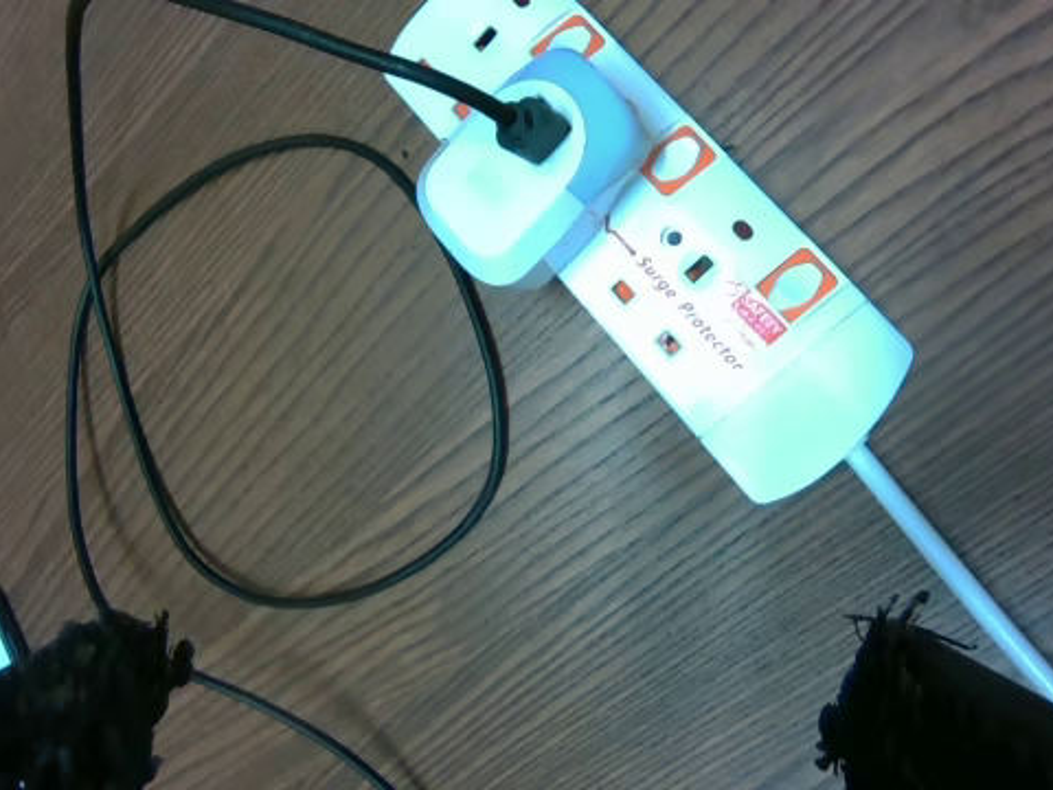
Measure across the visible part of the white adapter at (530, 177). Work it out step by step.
True size ≈ 6.6 cm
Edge pixels: (453, 255), (615, 92)
Apparent size = sqrt((615 - 453)^2 + (255 - 92)^2) = 230 px
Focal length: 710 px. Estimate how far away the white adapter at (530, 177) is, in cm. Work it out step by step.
Depth = focal length * true size / apparent size = 710 * 6.6 / 230 = 20.4 cm
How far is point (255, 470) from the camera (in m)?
0.32
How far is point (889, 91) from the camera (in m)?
0.22
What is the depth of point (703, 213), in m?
0.22
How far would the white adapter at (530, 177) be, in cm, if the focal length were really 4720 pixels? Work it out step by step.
Depth = focal length * true size / apparent size = 4720 * 6.6 / 230 = 135.4 cm
